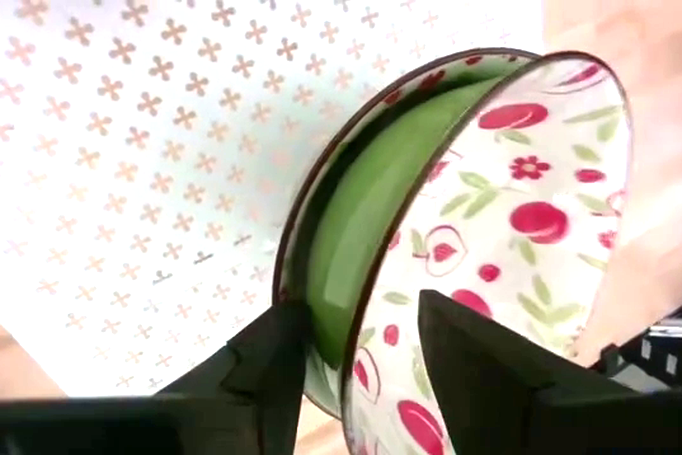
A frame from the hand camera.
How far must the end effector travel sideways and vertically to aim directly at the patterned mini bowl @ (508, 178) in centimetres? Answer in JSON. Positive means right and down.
{"right_cm": 5.4, "down_cm": -2.5}

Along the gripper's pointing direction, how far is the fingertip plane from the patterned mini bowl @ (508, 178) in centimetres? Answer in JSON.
{"value_cm": 4.3}

